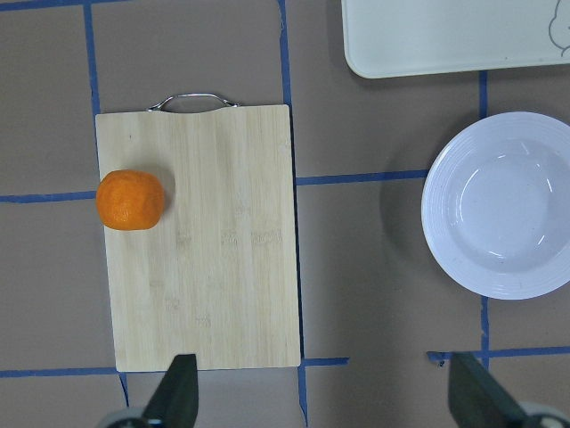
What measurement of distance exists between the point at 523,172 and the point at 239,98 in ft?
1.19

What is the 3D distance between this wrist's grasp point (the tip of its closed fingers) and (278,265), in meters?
0.36

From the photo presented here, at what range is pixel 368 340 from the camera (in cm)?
54.0

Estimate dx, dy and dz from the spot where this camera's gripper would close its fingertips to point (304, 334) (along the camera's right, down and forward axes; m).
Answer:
(0.010, 0.098, 0.381)

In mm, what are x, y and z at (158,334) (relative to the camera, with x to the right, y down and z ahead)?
(-166, 154, 535)

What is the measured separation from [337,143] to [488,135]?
6.96 inches

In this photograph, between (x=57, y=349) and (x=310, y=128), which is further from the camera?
(x=57, y=349)

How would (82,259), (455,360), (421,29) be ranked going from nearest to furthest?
(455,360)
(421,29)
(82,259)

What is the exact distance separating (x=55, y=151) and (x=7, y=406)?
35.6 cm

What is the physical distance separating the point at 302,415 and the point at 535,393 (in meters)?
0.31

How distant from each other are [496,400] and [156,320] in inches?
19.09

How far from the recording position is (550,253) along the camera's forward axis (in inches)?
19.89

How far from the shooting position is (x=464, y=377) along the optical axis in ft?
0.44

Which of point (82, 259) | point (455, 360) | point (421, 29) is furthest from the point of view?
point (82, 259)

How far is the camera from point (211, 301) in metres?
0.53

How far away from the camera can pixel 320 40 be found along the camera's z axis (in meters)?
0.51

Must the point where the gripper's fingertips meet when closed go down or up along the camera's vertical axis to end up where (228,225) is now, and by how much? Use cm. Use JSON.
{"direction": "up", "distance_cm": 4.6}

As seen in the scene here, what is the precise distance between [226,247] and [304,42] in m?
0.27

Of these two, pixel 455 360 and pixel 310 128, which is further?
pixel 310 128

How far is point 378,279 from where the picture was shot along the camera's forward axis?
0.53 meters

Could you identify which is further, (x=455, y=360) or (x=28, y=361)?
(x=28, y=361)

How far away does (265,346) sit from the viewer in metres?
0.53

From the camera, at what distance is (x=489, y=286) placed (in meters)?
0.50

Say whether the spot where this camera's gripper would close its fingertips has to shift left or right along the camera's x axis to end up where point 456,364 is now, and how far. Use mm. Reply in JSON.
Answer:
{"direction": "right", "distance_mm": 45}

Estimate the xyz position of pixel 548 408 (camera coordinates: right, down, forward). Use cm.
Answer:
(34.5, 25.5, 54.3)

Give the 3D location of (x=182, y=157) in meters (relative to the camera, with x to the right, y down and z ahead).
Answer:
(-0.131, -0.073, 0.515)

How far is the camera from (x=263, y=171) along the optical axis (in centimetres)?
51.4
